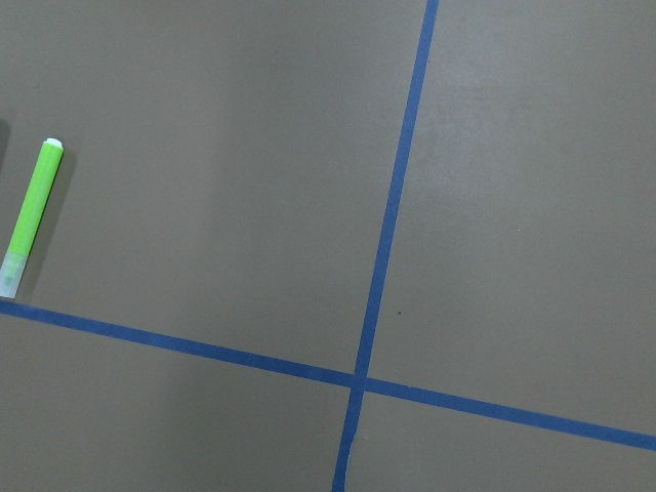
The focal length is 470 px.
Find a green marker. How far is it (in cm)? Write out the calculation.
Location: (51, 153)
Opposite edges: (2, 296), (56, 139)
Apparent size = sqrt((56 - 2)^2 + (296 - 139)^2) = 166 px
Actual size ≈ 13.3 cm
Distance from the camera = focal length * actual size / apparent size = 470 * 13.3 / 166 = 37.7 cm
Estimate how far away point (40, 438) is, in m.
0.36
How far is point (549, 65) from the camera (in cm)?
40.0
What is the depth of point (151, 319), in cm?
37.1
